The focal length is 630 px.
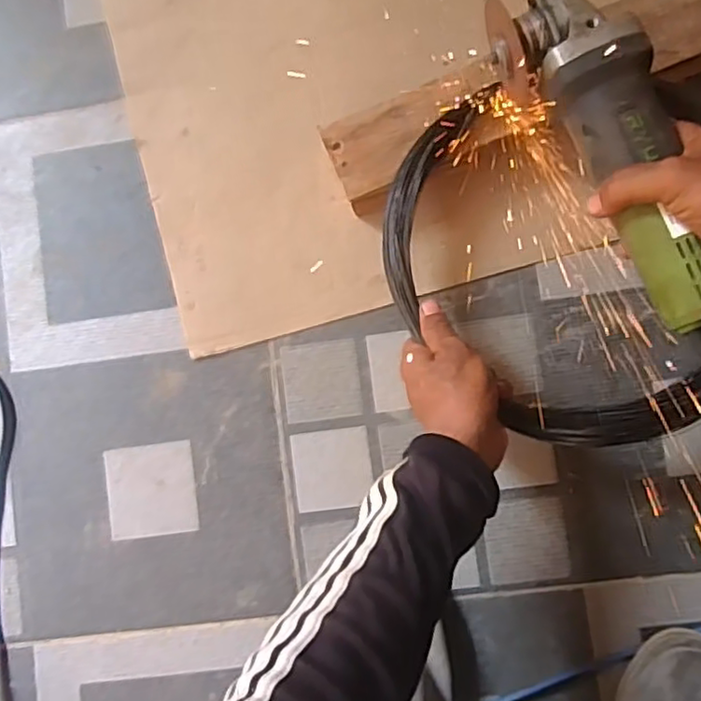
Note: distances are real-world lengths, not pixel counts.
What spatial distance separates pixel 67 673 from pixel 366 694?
0.409 metres

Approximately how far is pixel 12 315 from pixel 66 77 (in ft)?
0.828

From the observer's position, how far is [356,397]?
0.589m

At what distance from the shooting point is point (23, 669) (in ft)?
2.019

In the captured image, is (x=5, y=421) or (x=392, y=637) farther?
(x=5, y=421)

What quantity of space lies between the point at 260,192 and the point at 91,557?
1.257 ft

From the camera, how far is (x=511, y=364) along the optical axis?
56.6cm

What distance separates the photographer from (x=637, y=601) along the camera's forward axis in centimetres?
56.1

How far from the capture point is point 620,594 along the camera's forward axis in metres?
0.562

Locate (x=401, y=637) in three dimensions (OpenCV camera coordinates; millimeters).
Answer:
(28, 155, 345)

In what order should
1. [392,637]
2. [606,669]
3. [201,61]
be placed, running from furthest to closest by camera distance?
[201,61] → [606,669] → [392,637]

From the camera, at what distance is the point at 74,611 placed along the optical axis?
60.8 centimetres

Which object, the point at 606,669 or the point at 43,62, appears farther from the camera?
the point at 43,62

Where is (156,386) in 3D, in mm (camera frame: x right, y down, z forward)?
(-184, 34, 604)

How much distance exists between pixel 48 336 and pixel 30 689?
0.338 m

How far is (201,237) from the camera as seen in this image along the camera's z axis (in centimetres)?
60.9

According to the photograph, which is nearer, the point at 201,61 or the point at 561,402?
the point at 561,402

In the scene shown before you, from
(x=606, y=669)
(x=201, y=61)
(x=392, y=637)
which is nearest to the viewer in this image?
(x=392, y=637)

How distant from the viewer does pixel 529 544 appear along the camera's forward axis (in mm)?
564

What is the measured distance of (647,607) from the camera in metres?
0.560

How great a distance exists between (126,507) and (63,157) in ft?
1.152

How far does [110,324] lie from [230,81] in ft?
0.870

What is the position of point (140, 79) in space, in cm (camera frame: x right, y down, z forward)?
(-20.8, -26.9, 62.4)
